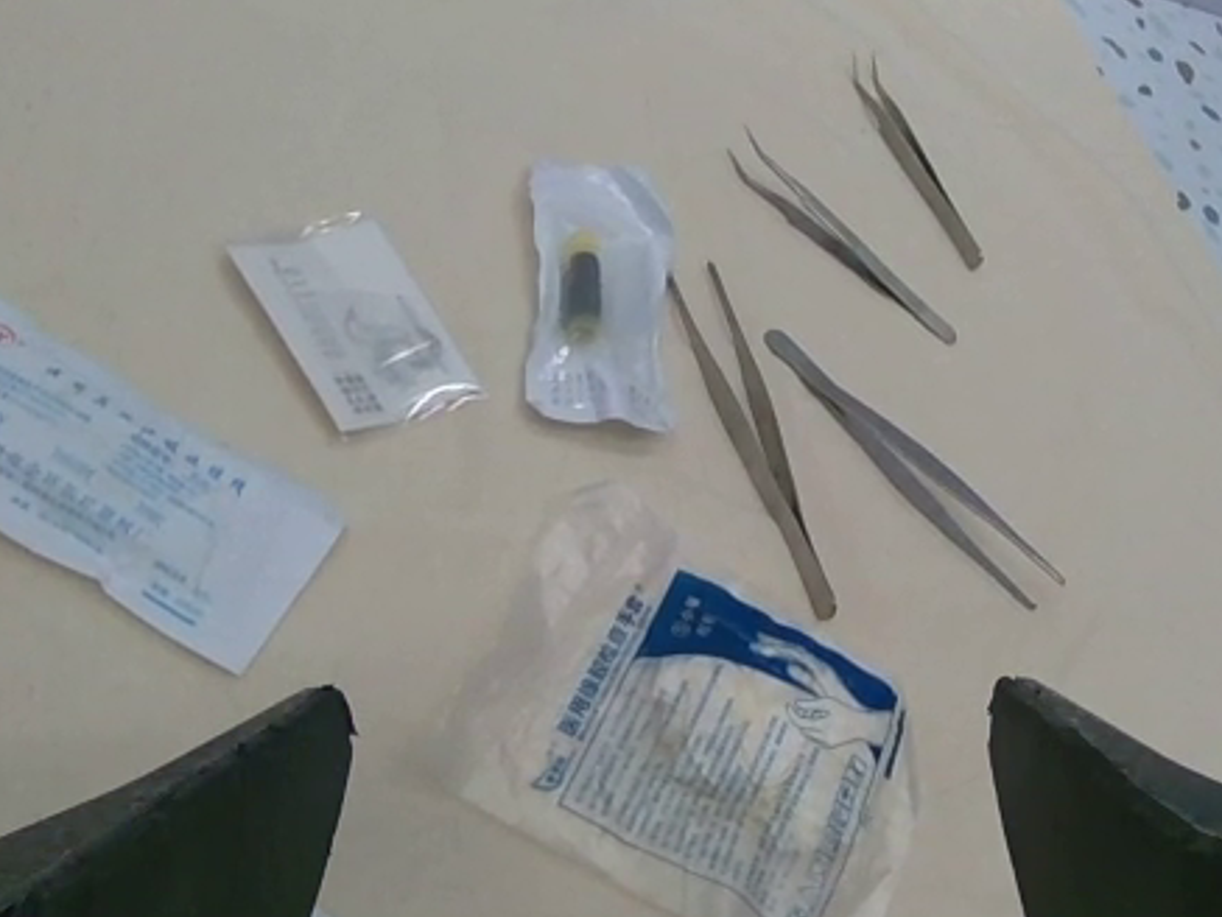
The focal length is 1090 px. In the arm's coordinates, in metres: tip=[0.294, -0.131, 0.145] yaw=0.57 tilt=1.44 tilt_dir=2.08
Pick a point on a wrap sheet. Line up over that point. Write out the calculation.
Wrap sheet: pixel (113, 57)
Where the gripper would land: (449, 914)
Error right in the picture ≈ -0.134 m
Error up in the picture ≈ 0.231 m
Picture right, in the arm's axes = (cos(yaw), sin(yaw)) = (cos(0.57), sin(0.57)) = (0.842, 0.540)
Picture up, in the arm's axes = (-sin(yaw), cos(yaw)) = (-0.540, 0.842)
Move = error right · picture right + error up · picture up = -0.134 · (0.842, 0.540) + 0.231 · (-0.540, 0.842) = (-0.238, 0.122) m
Goal = tip + move = (0.294, -0.131) + (-0.238, 0.122) = (0.056, -0.009) m
Distance to move = √((-0.238)² + 0.122²) = 0.267 m
Already lined up (within 0.02 m)? 0.267 ≥ 0.02, so no
